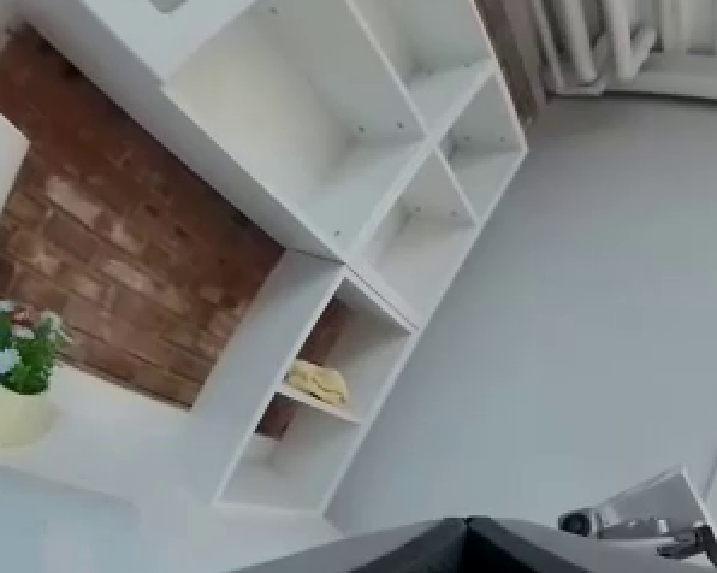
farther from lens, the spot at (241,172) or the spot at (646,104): spot at (646,104)
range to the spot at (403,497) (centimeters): 99.2
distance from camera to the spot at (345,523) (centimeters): 106.2
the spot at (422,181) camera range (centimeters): 90.9
